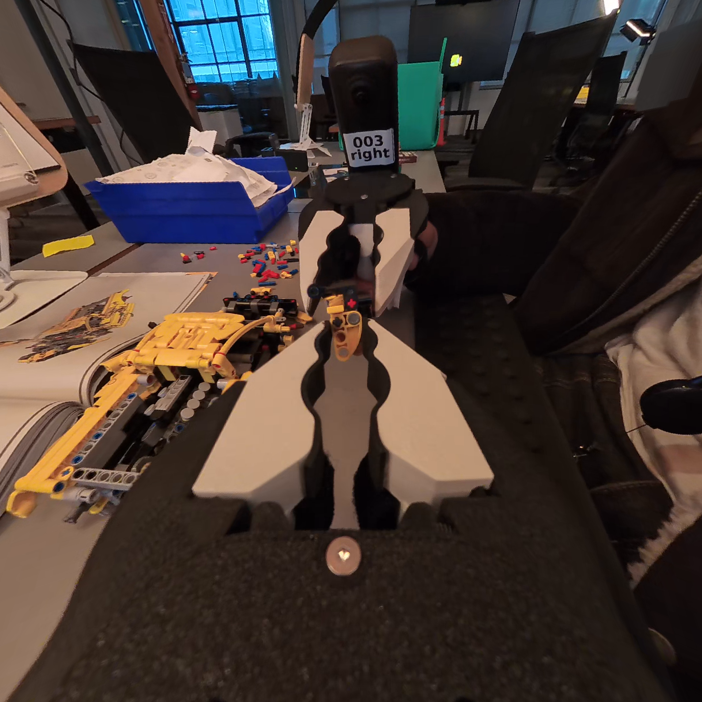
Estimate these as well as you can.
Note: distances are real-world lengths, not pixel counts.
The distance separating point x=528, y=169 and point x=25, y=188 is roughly 119.2 cm.
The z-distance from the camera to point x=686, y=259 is 22.0 cm.
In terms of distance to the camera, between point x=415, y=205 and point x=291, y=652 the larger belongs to point x=415, y=205.
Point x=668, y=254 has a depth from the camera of 22.3 cm.
